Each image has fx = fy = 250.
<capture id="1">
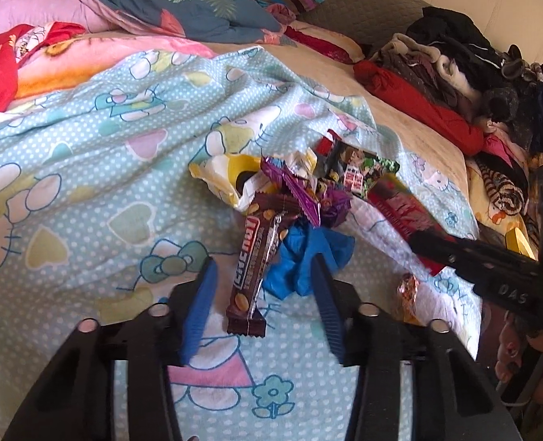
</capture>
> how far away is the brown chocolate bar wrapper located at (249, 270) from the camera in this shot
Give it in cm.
12.6
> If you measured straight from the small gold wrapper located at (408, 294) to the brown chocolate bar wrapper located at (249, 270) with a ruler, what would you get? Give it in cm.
13.0
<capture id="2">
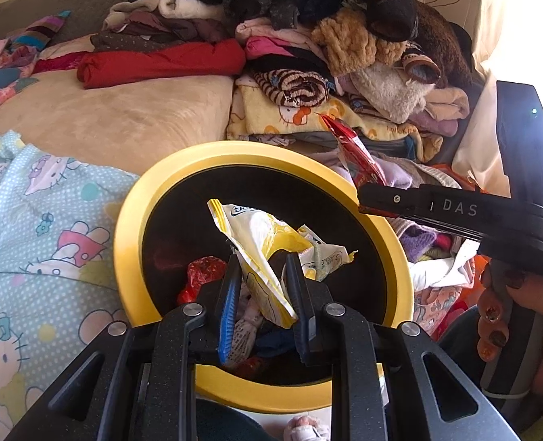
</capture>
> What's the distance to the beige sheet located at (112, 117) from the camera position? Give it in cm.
37.3
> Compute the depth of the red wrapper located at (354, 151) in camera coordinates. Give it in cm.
18.8
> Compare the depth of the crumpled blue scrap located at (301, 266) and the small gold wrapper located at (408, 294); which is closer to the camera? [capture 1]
crumpled blue scrap
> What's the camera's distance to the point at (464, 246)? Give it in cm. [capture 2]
45.6
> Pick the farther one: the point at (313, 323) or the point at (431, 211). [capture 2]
point at (431, 211)
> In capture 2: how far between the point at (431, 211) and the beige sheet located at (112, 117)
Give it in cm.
50.4
